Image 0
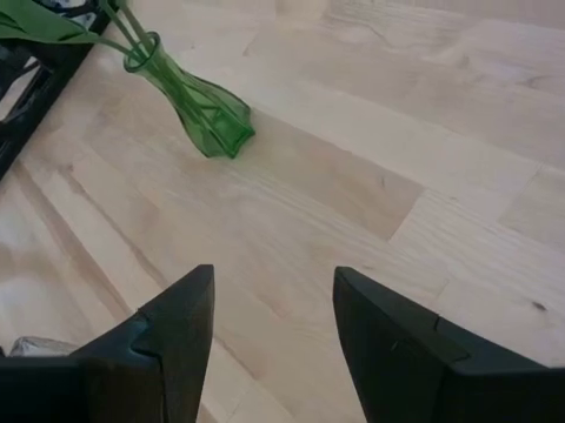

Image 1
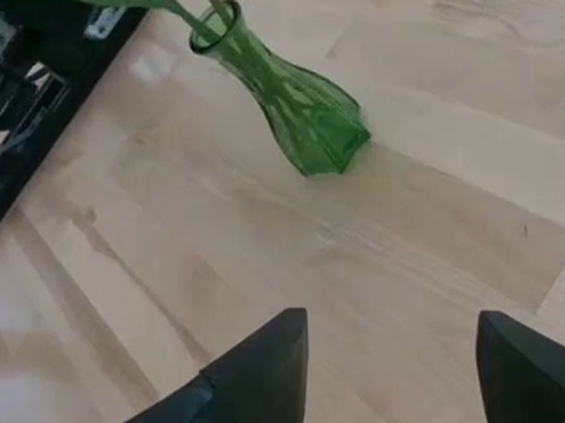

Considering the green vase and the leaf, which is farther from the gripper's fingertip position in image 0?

green vase

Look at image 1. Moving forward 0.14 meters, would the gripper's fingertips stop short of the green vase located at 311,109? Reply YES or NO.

YES

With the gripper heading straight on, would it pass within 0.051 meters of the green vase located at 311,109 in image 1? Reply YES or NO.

YES

